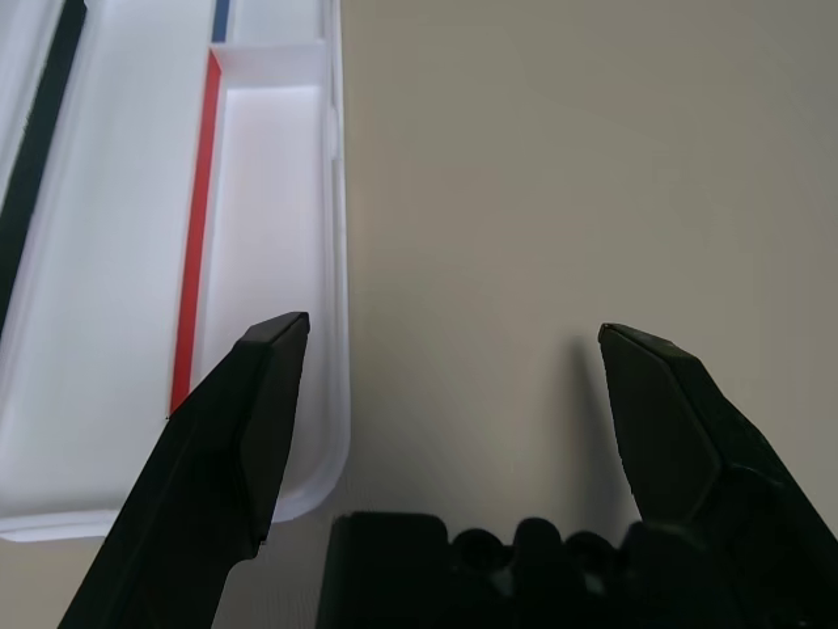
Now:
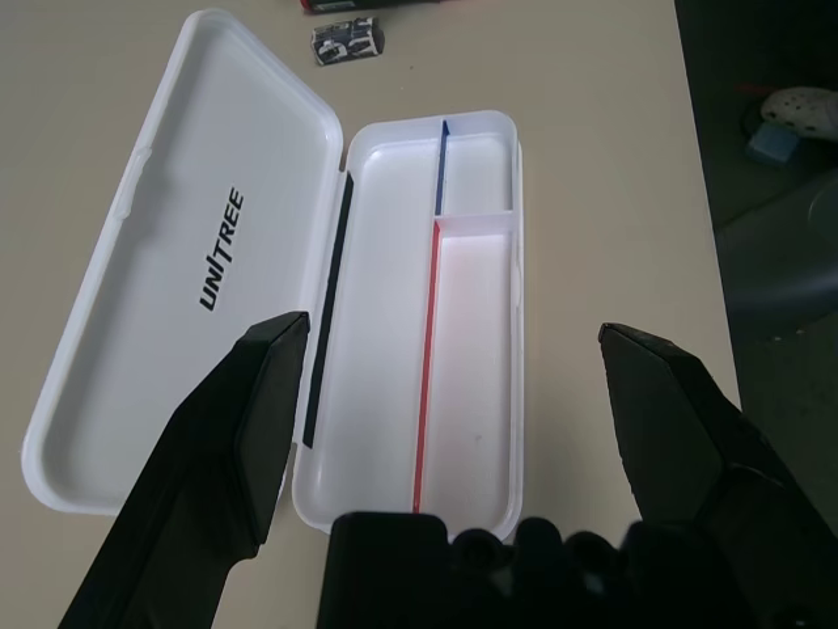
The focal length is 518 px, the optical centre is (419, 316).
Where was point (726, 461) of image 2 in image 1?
on the gripper
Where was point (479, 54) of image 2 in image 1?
out of view
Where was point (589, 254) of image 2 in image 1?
[741, 282]
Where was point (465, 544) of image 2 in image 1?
on the gripper
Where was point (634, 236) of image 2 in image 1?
[815, 280]
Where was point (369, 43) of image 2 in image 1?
out of view
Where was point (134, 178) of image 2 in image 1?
out of view
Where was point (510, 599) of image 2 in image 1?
on the gripper
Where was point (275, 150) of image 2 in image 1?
out of view
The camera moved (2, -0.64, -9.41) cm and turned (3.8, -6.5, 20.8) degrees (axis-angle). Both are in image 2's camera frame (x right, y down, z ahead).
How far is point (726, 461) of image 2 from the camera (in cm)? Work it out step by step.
Same point in image 1: it moves with the camera, so can't triangulate
Estimated depth ≈ 7.5 cm
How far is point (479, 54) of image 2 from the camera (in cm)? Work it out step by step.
Same point in image 1: out of view, so can't triangulate
Estimated depth ≈ 28.9 cm
